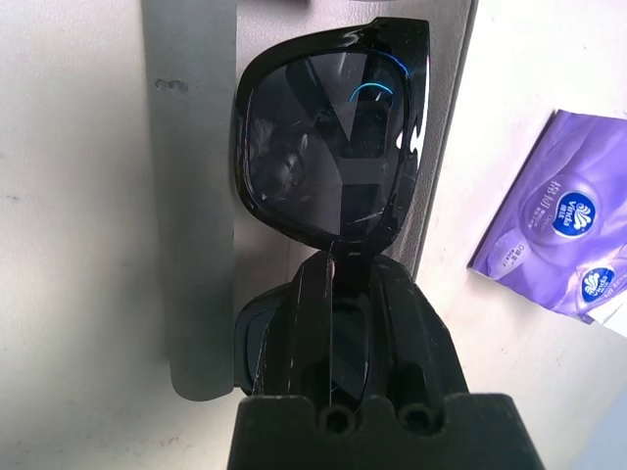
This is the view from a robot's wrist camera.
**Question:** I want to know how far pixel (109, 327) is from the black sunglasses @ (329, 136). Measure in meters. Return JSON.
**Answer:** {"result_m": 0.109}

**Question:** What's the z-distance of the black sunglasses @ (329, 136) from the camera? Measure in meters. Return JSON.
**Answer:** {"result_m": 0.108}

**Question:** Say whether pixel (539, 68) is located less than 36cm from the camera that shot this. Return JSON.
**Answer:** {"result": true}

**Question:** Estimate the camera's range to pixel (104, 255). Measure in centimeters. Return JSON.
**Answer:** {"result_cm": 13.4}

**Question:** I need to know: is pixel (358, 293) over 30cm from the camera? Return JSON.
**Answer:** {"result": false}

